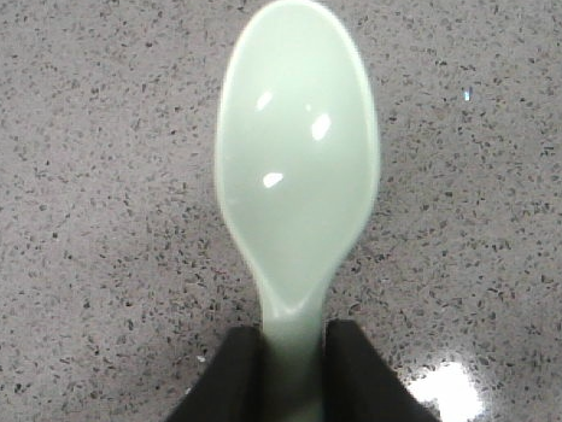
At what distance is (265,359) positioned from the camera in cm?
11.1

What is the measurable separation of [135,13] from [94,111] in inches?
1.99

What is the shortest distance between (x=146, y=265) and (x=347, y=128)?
16.0cm

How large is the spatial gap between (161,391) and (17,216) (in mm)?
97

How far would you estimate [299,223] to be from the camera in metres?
0.113

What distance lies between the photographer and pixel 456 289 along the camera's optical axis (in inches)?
9.38

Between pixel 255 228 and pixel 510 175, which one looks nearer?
pixel 255 228

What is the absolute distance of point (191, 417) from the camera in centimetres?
8.3

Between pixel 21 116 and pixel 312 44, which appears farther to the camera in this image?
pixel 21 116

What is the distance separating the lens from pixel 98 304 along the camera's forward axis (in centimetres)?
24.7

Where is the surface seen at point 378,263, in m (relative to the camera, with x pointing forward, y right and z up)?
(0.243, 0.040, -0.021)

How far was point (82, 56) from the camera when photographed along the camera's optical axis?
27.5cm

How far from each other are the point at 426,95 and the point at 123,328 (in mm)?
161

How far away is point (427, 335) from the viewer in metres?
0.235

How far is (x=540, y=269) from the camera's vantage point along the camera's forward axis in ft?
0.781

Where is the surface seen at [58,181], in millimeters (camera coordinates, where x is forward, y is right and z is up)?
(261, -96, 13)

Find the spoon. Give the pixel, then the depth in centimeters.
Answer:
(297, 156), 11.2 centimeters
